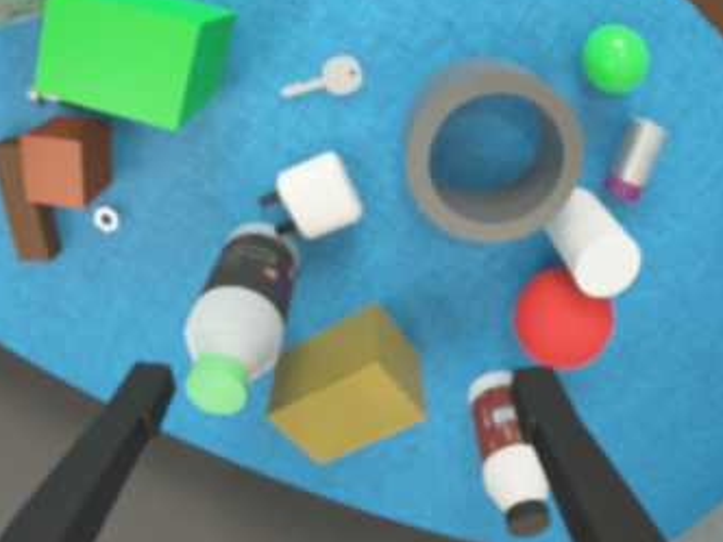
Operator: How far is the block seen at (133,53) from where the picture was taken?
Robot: That's 0.228m.
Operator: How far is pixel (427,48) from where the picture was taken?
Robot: That's 0.294m.
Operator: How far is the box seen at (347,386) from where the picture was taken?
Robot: That's 0.336m.
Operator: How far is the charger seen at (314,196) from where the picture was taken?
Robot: That's 0.319m.
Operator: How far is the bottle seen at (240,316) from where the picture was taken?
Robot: That's 0.272m.
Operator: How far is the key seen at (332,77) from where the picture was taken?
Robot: That's 0.301m.
